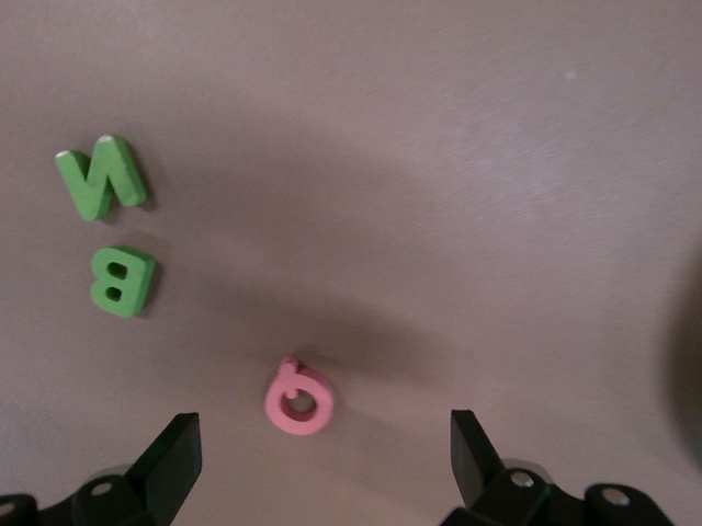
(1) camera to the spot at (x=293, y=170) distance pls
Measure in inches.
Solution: Around 7.3 inches.
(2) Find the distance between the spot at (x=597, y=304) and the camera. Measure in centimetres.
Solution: I'd estimate 19.0 centimetres.
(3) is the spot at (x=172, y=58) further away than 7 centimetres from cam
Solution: yes
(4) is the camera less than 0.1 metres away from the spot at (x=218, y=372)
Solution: no
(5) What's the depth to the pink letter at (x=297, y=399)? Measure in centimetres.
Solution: The camera is 20.9 centimetres from the pink letter at (x=297, y=399).
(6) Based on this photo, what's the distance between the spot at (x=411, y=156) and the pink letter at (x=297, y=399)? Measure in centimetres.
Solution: 12.8 centimetres or so.
